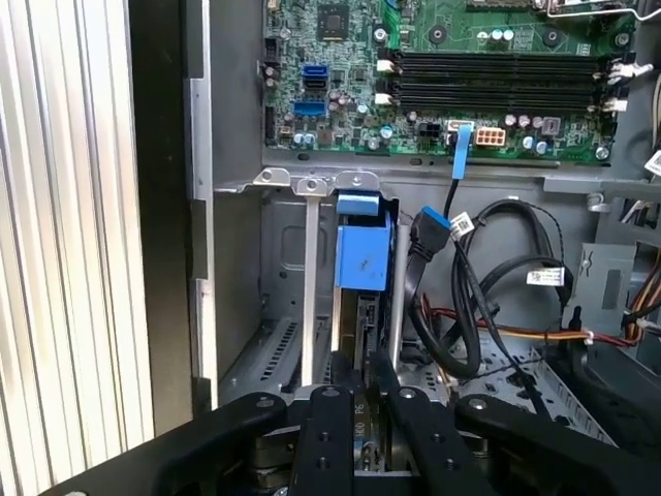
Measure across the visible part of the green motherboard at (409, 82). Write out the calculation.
Actual size ≈ 22.9 cm
Edges: (264, 82), (605, 82)
Apparent size = 605 - 264 = 341 px
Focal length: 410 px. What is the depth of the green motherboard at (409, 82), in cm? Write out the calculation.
Depth = focal length × actual size / apparent size = 410 × 22.9 / 341 = 27.5 cm
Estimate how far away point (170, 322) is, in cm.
16.8
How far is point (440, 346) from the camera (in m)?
0.229
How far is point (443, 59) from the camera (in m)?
0.276
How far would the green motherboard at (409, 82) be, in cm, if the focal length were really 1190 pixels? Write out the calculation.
Depth = focal length × actual size / apparent size = 1190 × 22.9 / 341 = 79.9 cm
